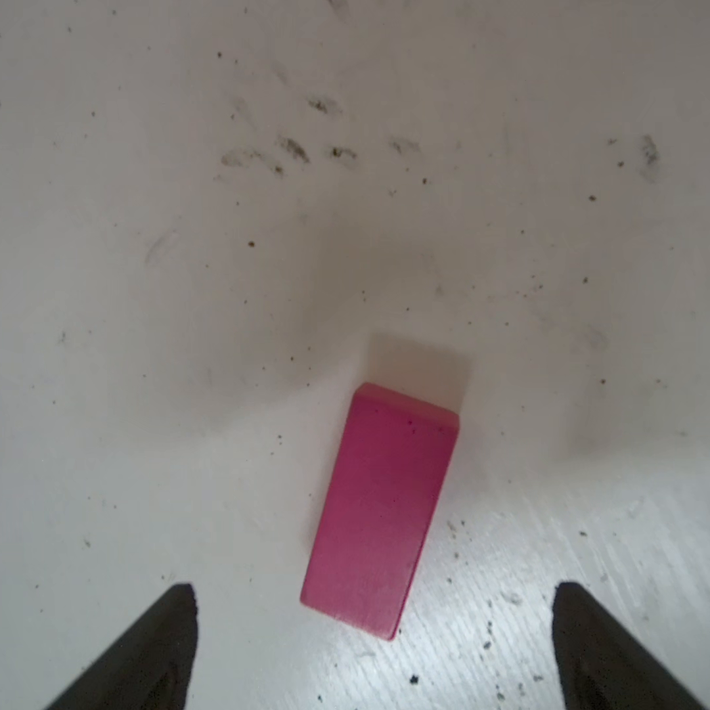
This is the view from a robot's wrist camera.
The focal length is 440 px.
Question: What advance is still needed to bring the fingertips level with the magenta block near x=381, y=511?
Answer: Approx. 2.8 centimetres

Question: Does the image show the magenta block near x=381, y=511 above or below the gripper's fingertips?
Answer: Above

